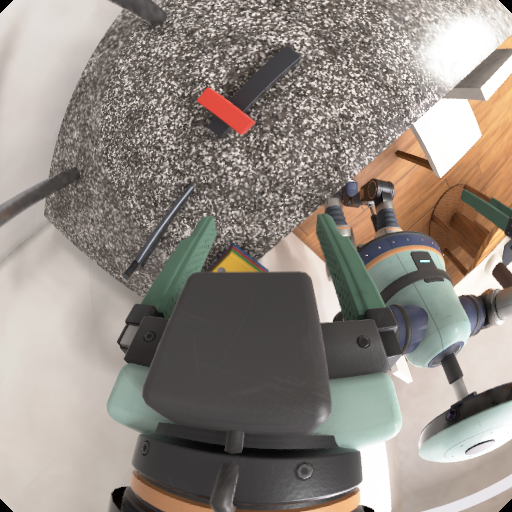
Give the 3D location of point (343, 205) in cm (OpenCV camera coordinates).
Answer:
(61.2, -35.3, 137.4)

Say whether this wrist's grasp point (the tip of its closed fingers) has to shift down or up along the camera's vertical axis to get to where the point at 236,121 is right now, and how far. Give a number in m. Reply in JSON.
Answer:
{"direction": "up", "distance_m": 0.183}

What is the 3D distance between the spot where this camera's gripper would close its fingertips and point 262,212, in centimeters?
31.0

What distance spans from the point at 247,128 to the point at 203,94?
9.3cm

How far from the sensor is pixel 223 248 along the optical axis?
53.0 cm

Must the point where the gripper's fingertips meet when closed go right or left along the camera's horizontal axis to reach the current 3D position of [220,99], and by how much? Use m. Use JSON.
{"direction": "left", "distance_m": 0.062}

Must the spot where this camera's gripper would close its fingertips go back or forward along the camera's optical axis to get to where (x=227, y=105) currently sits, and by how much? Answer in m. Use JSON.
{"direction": "forward", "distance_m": 0.103}

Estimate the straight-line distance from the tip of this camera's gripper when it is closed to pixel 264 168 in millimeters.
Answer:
290

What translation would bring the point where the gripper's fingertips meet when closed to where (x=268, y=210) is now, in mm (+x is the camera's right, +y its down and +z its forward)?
(20, -76, 298)

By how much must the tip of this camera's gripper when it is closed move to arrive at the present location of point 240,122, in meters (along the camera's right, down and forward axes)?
(-0.032, -0.181, 0.118)

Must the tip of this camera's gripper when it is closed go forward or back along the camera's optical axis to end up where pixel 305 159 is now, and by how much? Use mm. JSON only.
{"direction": "forward", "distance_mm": 227}

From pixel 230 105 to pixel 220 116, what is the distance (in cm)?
2.4

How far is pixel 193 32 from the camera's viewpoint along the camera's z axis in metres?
0.24

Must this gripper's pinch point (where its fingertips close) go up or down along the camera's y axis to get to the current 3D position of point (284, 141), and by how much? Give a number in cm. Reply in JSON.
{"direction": "up", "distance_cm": 20.1}

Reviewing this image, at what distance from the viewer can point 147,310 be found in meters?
0.08

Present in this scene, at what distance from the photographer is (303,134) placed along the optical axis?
365mm

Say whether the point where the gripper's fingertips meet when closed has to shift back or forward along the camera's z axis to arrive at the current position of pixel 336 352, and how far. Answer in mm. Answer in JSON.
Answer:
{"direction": "back", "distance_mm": 113}

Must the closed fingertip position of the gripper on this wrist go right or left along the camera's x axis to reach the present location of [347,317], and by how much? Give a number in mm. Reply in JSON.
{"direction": "right", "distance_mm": 34}

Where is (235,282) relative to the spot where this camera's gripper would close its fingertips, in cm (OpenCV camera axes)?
(-1.2, 3.2, -11.8)

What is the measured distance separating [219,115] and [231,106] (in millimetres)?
24
